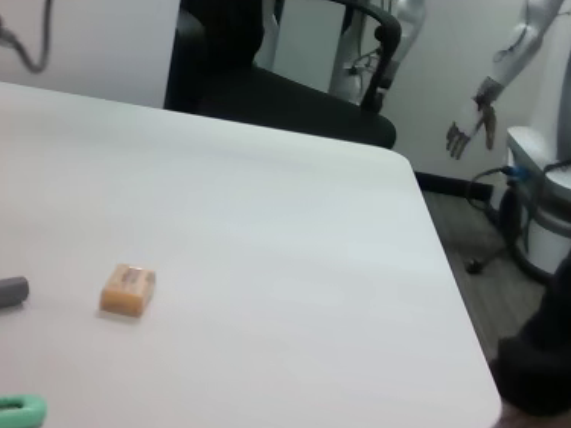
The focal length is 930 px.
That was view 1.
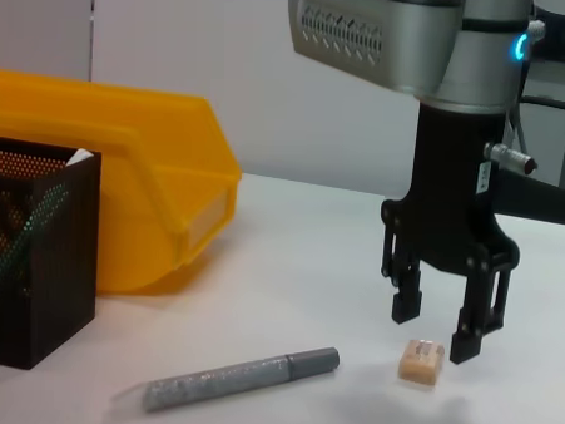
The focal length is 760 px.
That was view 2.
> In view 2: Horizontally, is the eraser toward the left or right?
right
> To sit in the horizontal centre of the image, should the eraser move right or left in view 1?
right
